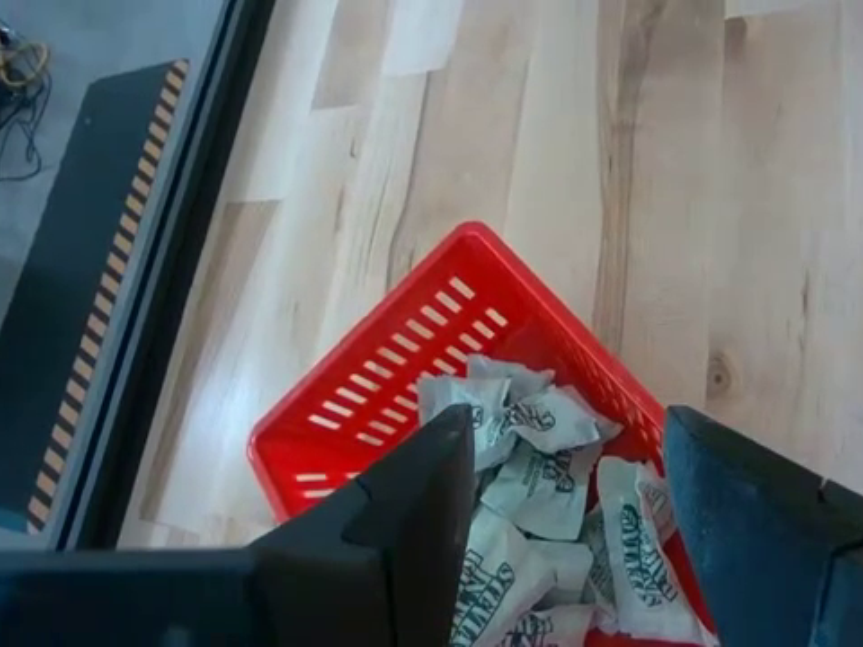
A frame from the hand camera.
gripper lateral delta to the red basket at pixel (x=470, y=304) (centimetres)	left by 2.8
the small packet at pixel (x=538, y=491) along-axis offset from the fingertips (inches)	2.3
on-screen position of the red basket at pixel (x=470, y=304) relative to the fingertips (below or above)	above
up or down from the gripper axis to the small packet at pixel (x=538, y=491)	down
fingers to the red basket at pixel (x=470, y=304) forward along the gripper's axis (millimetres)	106
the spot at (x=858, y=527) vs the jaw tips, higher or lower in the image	lower
